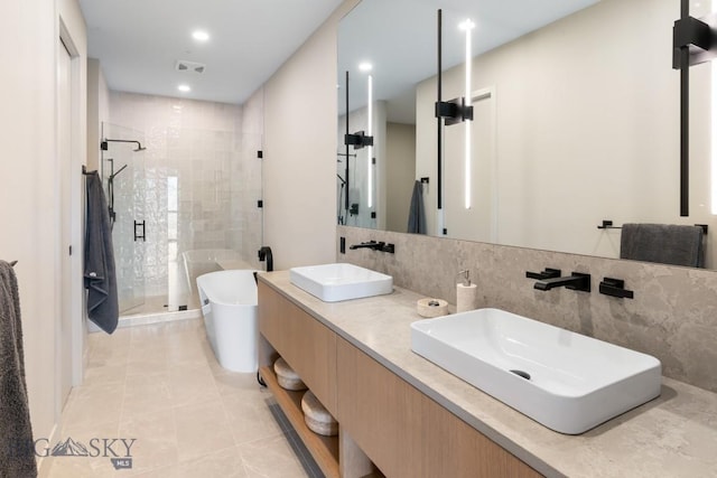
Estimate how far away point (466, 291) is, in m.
1.509
